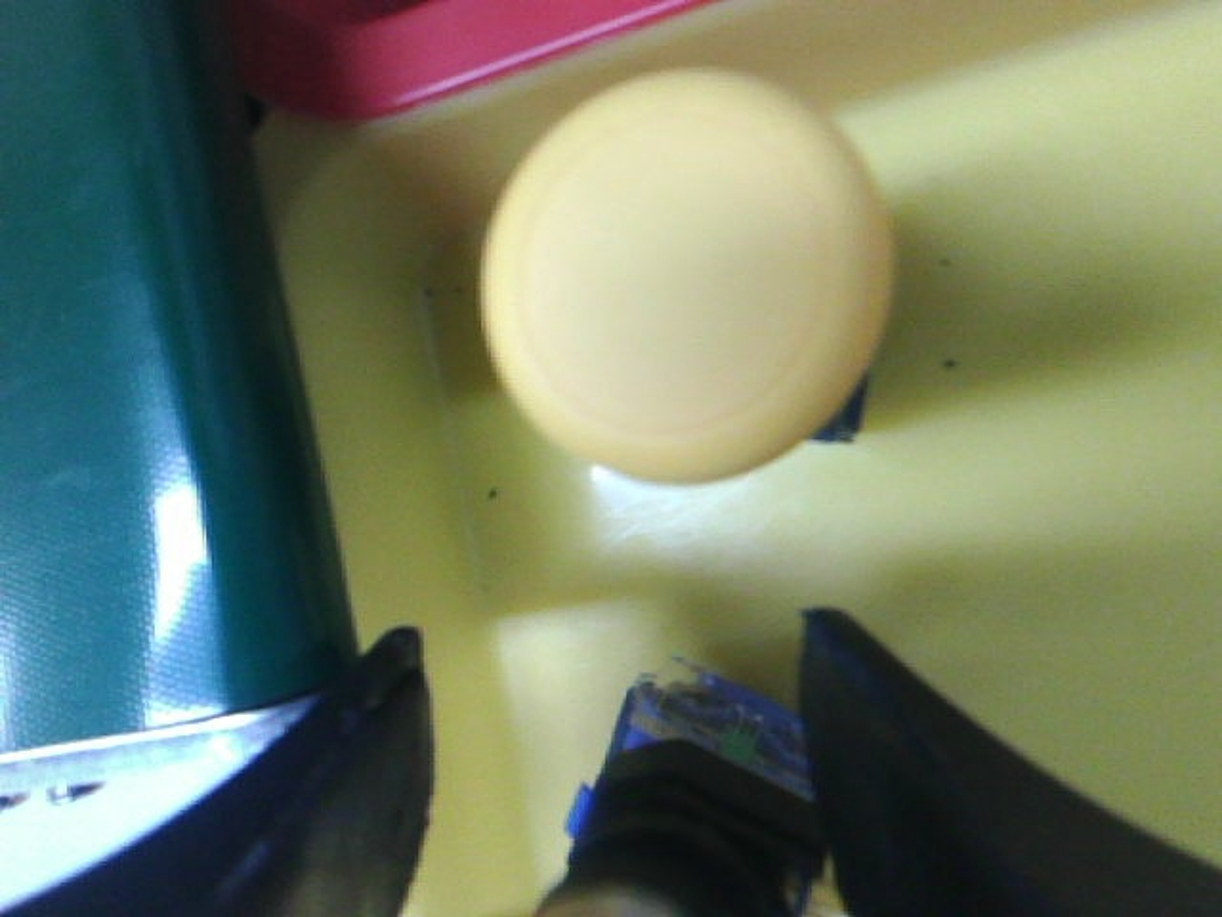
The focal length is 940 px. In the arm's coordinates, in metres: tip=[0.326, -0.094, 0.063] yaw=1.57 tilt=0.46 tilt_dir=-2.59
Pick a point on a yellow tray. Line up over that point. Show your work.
Yellow tray: at (1016, 524)
Where the gripper would land: (698, 623)
Offset right in the image ≈ 0.052 m
Offset up in the image ≈ 0.018 m
Image right, in the arm's axes = (cos(yaw), sin(yaw)) = (cos(1.57), sin(1.57)) = (0.001, 1.000)
Image up, in the arm's axes = (-sin(yaw), cos(yaw)) = (-1.000, 0.001)
Move = offset right × image right + offset up × image up = 0.052 × (0.001, 1.000) + 0.018 × (-1.000, 0.001) = (-0.018, 0.052) m
New position = tip + move = (0.326, -0.094) + (-0.018, 0.052) = (0.308, -0.042) m
Distance to move = √((-0.018)² + 0.052²) = 0.055 m
Lined up to begin with (within 0.02 m)? 0.055 ≥ 0.02, so no
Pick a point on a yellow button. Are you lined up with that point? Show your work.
Yellow button: at (690, 239)
Where the gripper would land: (698, 623)
Offset right in the image ≈ 0.014 m
Offset up in the image ≈ 0.049 m
Image right, in the arm's axes = (cos(yaw), sin(yaw)) = (cos(1.57), sin(1.57)) = (0.001, 1.000)
Image up, in the arm's axes = (-sin(yaw), cos(yaw)) = (-1.000, 0.001)
Move = offset right × image right + offset up × image up = 0.014 × (0.001, 1.000) + 0.049 × (-1.000, 0.001) = (-0.049, 0.014) m
New position = tip + move = (0.326, -0.094) + (-0.049, 0.014) = (0.277, -0.080) m
Distance to move = √((-0.049)² + 0.014²) = 0.051 m
Lined up (within 0.02 m)? 0.051 ≥ 0.02, so no
